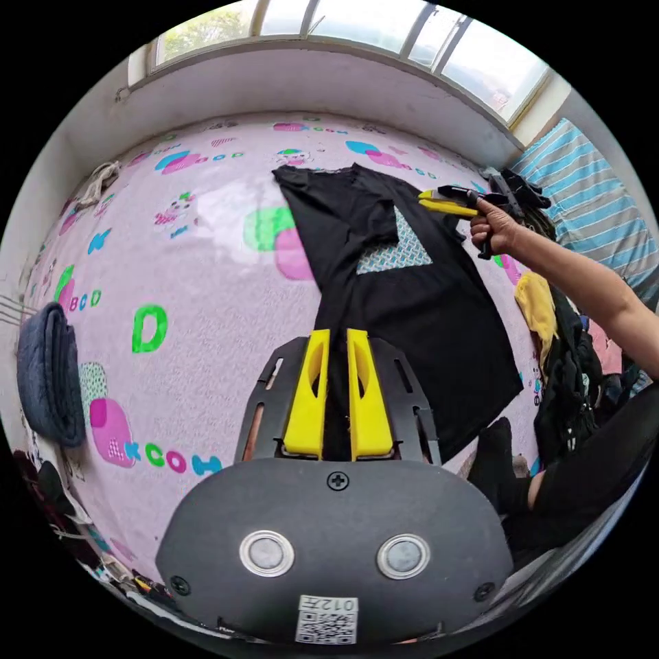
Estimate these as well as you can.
**Question:** Given 4 inches, is the spot at 227,462 nearer the camera than that? Write 1 for yes and 0 for no.
**Answer:** 0

**Question:** Depth to the spot at 285,235, please. Reply in plain English.
**Answer:** Around 14.1 inches.

**Question:** Farther one, the spot at 459,262 or the spot at 447,371? Reply in plain English.
**Answer:** The more distant is the spot at 459,262.

